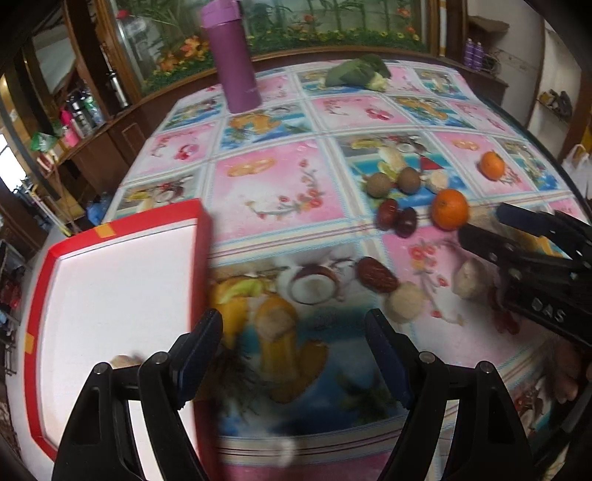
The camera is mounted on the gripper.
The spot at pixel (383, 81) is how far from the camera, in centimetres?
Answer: I'd say 31.8 centimetres.
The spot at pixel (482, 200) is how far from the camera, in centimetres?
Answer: I'd say 17.3 centimetres.
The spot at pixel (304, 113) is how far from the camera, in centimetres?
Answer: I'd say 30.4 centimetres.
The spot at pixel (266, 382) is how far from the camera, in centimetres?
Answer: I'd say 12.3 centimetres.
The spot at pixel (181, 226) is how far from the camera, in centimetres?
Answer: I'd say 19.2 centimetres.
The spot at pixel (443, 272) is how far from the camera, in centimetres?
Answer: I'd say 14.3 centimetres.
